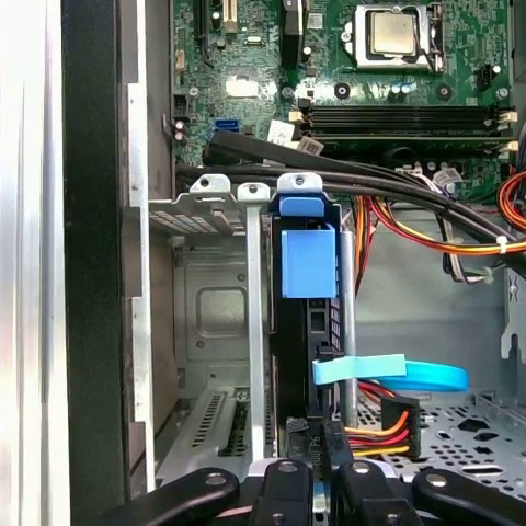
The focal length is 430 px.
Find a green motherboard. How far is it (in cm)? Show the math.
Location: (237, 81)
Edges: (173, 82), (509, 82)
Size in the image = 509 - 173 = 336 px
Actual size ≈ 24.4 cm
Depth = focal length * actual size / size in the image = 430 * 24.4 / 336 = 31.2 cm
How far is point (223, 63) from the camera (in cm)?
30.6
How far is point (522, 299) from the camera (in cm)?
27.2
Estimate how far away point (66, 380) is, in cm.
14.6
